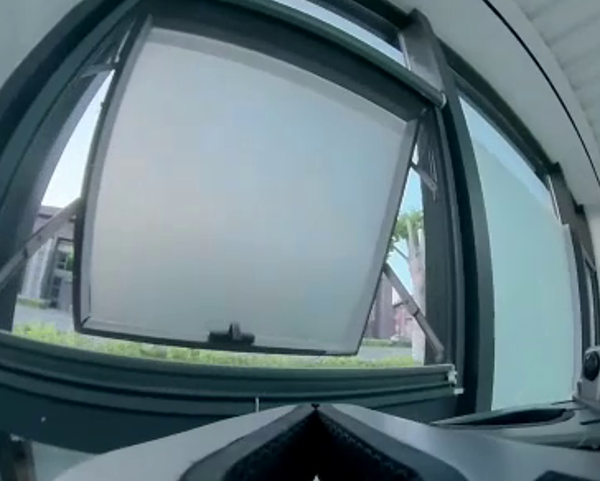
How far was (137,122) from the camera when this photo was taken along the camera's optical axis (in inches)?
20.28

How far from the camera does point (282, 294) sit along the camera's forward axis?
25.95 inches

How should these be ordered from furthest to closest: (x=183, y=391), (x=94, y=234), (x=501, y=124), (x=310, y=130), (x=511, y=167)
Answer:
(x=501, y=124)
(x=511, y=167)
(x=310, y=130)
(x=94, y=234)
(x=183, y=391)

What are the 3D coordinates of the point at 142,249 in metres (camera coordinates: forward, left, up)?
(0.541, 0.372, -0.012)

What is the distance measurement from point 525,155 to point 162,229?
1.862 meters

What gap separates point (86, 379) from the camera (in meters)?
0.200

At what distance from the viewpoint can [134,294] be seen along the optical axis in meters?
0.537

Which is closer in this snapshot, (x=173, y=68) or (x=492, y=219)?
(x=173, y=68)

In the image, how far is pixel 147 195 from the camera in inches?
21.16

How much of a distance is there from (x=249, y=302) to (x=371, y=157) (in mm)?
540

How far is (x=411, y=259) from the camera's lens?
2.164ft

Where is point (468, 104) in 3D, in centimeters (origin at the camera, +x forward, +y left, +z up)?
(103.6, -81.1, 70.1)

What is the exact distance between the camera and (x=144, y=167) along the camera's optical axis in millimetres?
530

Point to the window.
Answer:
[246,195]

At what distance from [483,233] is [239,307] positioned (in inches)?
24.74

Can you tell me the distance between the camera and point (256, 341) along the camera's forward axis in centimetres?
62.9

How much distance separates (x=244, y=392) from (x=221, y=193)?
46.3 cm

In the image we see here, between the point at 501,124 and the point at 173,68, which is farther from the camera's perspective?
the point at 501,124
